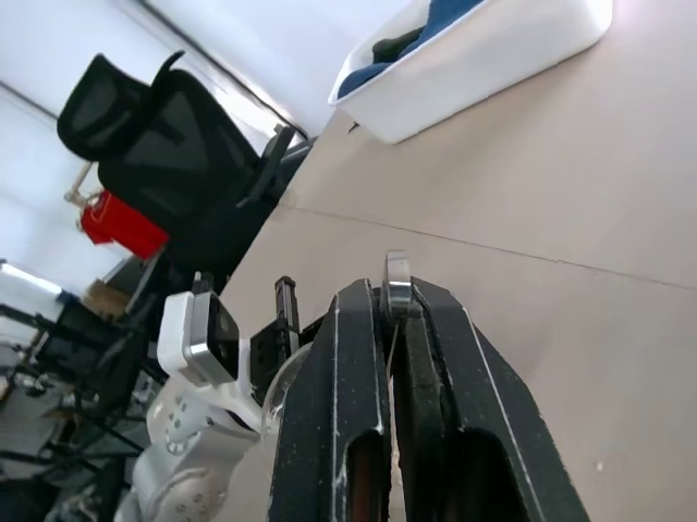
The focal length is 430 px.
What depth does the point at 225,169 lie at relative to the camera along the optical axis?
1.07 m

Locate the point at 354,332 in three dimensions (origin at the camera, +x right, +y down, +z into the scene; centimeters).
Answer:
(0.2, 1.2, 7.2)

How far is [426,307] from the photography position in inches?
3.08

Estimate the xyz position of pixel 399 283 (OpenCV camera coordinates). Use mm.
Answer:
(10, 4, 76)

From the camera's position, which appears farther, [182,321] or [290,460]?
[182,321]

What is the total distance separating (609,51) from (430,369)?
1.136 ft

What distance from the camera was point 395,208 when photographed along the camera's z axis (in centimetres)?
41.3

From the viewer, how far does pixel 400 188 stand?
0.43 metres

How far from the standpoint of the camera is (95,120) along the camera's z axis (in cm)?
100.9

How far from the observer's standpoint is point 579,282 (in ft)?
0.76

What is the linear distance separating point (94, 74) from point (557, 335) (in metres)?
1.08

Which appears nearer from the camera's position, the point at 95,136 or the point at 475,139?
the point at 475,139

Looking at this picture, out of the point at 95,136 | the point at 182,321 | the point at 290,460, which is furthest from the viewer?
the point at 95,136

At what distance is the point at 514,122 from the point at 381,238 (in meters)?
0.15

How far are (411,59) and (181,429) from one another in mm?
342

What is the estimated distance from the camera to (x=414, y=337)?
0.234 feet

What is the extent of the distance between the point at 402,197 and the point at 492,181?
0.10 m

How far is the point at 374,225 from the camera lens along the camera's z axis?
1.399 ft

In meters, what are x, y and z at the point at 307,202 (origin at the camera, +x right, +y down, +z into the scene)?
(-0.050, -0.083, 0.609)

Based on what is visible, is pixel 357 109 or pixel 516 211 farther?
pixel 357 109

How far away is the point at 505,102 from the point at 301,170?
40.2 centimetres

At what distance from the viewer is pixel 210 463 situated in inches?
10.49

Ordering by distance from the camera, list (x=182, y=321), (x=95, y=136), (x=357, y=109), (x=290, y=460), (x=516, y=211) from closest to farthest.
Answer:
(x=290, y=460)
(x=182, y=321)
(x=516, y=211)
(x=357, y=109)
(x=95, y=136)
